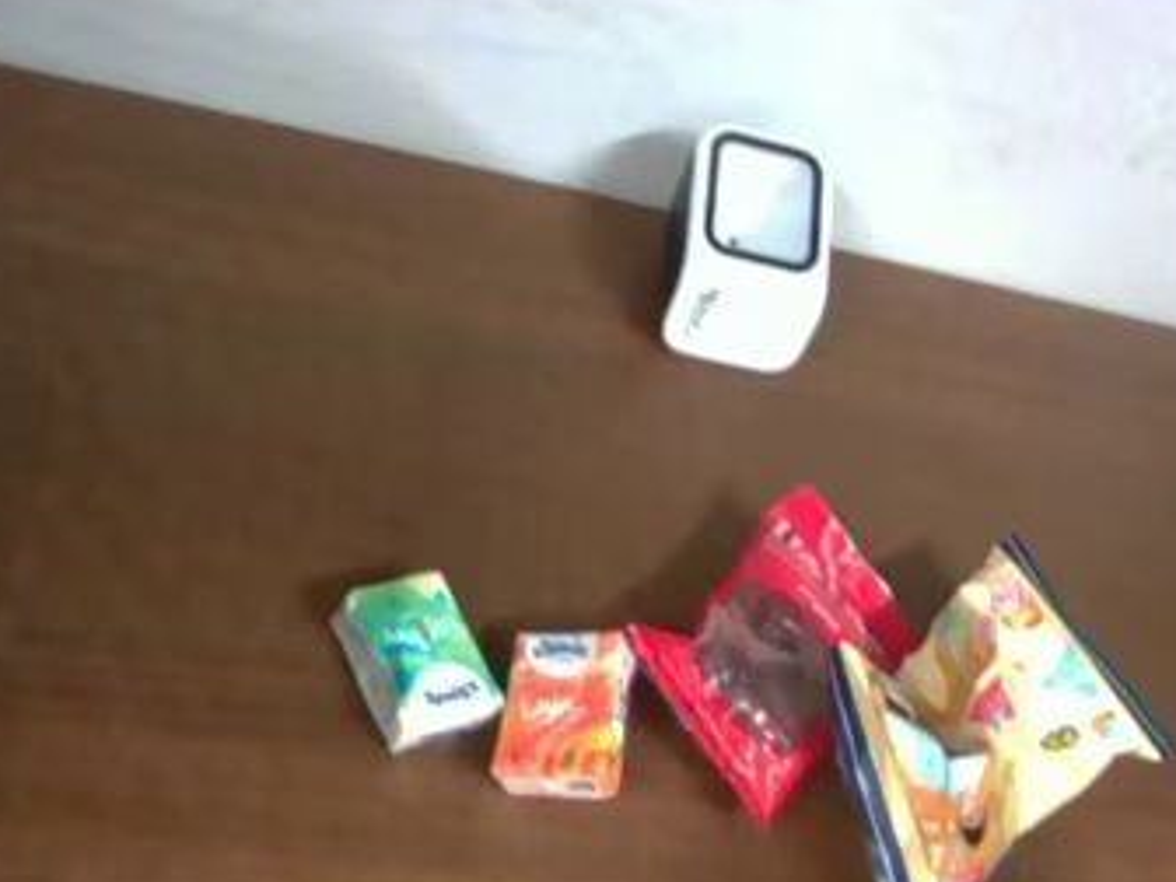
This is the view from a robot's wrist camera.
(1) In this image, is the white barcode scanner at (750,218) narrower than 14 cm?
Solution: yes
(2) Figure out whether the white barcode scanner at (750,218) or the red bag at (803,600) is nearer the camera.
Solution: the red bag
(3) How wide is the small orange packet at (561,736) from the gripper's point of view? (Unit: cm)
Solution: roughly 5.3 cm
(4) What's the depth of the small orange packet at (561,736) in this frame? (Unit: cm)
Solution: roughly 50.2 cm
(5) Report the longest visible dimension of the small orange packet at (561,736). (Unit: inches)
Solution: roughly 3.0 in
